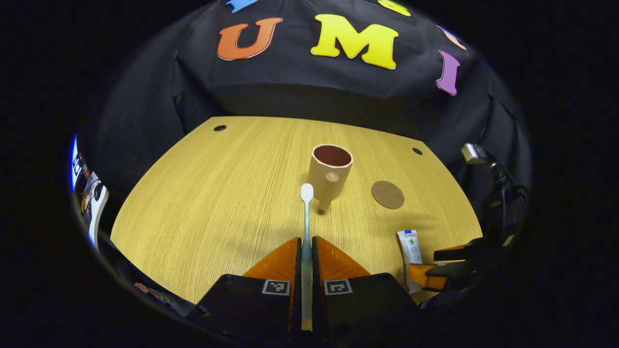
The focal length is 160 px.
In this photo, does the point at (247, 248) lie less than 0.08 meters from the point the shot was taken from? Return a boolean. false
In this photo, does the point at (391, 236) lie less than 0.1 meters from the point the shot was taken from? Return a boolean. false
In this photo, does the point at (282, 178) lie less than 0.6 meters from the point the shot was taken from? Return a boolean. true
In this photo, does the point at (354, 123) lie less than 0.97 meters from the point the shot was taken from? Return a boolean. true
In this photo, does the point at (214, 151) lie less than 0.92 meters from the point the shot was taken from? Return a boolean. true
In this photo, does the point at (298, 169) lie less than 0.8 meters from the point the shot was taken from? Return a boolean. true
